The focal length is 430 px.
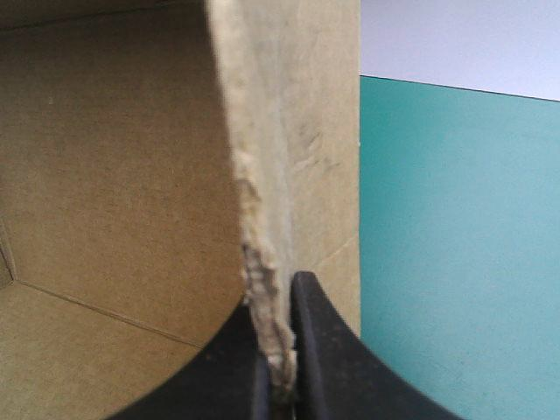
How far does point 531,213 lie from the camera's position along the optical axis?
440 mm

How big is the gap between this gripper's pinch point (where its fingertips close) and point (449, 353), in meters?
0.335

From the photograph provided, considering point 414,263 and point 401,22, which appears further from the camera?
point 401,22

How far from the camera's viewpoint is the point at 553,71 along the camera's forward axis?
1.688ft

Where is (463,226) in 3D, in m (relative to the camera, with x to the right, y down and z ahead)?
(0.192, 0.038, 0.455)

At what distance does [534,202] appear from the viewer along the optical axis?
0.446 meters

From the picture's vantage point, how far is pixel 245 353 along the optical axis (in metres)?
0.078

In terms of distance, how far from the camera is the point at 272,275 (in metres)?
0.090

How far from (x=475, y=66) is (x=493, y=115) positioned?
0.080 metres

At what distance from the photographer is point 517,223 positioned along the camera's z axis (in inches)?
17.31

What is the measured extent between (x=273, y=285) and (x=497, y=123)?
495 mm

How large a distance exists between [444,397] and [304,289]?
344 mm

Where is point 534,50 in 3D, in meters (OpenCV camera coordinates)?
(0.312, -0.171, 0.535)

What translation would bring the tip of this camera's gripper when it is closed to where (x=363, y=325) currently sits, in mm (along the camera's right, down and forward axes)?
(82, 103, 308)

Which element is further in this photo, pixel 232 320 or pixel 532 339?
pixel 532 339

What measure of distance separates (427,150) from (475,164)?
55mm

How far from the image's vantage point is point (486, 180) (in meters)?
0.474

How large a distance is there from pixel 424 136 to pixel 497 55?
5.75 inches

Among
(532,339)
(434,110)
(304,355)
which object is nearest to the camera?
(304,355)

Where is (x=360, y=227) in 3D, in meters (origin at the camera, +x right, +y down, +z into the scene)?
(0.092, 0.043, 0.488)

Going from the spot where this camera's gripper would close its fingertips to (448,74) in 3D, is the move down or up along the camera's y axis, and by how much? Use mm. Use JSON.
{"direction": "up", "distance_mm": 180}

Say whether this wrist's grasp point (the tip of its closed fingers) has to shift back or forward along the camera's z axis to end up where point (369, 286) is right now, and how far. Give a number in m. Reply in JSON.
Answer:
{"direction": "forward", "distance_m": 0.327}

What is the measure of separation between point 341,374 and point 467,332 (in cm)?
38.1

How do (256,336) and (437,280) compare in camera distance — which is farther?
(437,280)

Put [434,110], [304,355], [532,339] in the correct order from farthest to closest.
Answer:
[434,110], [532,339], [304,355]

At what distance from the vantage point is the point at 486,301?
411 mm

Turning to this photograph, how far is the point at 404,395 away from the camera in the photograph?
0.216 ft
